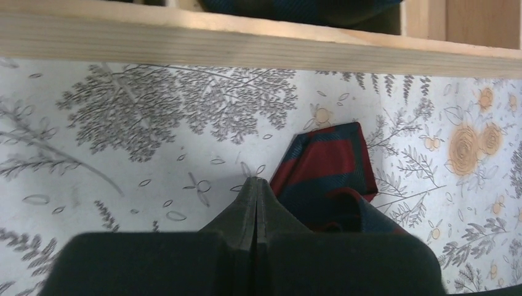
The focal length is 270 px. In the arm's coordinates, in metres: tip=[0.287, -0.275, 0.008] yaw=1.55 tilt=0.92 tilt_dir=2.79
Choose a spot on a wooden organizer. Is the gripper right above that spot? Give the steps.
Wooden organizer: pixel (84, 30)
Spot straight below the gripper: (255, 182)
Error right in the image ≈ -0.076 m
Error up in the image ≈ 0.060 m
Image right, in the arm's axes = (cos(yaw), sin(yaw)) = (cos(1.55), sin(1.55)) = (0.021, 1.000)
Image up, in the arm's axes = (-sin(yaw), cos(yaw)) = (-1.000, 0.021)
Move = error right · image right + error up · image up = -0.076 · (0.021, 1.000) + 0.060 · (-1.000, 0.021) = (-0.062, -0.075) m
Target = tip + move = (0.287, -0.275) + (-0.062, -0.075) = (0.225, -0.350) m
Length of the move = √((-0.062)² + (-0.075)²) = 0.097 m
Lined up (within 0.02 m)? 0.097 ≥ 0.02, so no
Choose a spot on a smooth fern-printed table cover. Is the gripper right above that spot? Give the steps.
Smooth fern-printed table cover: pixel (136, 142)
Spot straight below the gripper: (255, 182)
Error right in the image ≈ -0.062 m
Error up in the image ≈ 0.024 m
Image right, in the arm's axes = (cos(yaw), sin(yaw)) = (cos(1.55), sin(1.55)) = (0.021, 1.000)
Image up, in the arm's axes = (-sin(yaw), cos(yaw)) = (-1.000, 0.021)
Move = error right · image right + error up · image up = -0.062 · (0.021, 1.000) + 0.024 · (-1.000, 0.021) = (-0.025, -0.061) m
Target = tip + move = (0.287, -0.275) + (-0.025, -0.061) = (0.262, -0.336) m
Length of the move = √((-0.025)² + (-0.061)²) = 0.066 m
Lined up (within 0.02 m)? 0.066 ≥ 0.02, so no
